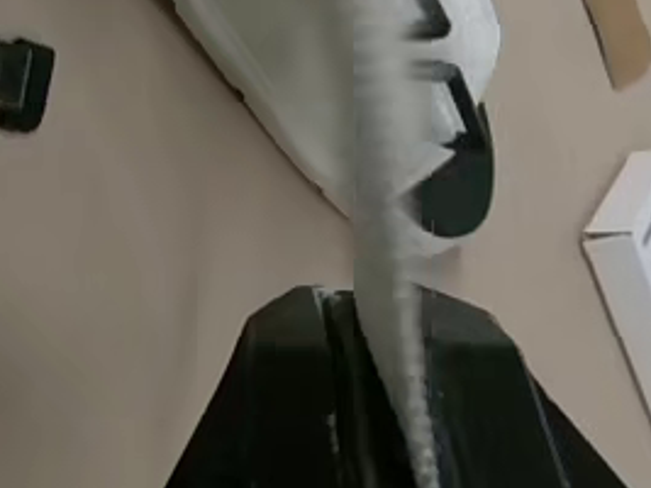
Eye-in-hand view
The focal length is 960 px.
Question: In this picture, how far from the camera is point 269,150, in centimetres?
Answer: Approximately 26.0cm.

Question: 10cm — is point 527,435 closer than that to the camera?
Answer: Yes

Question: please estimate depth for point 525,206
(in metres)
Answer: 0.381m from the camera.

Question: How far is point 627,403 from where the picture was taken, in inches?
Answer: About 16.8in.

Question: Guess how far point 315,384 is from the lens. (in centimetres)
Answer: Close to 6.8cm.

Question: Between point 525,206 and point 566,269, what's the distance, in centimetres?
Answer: Estimated: 3.9cm.

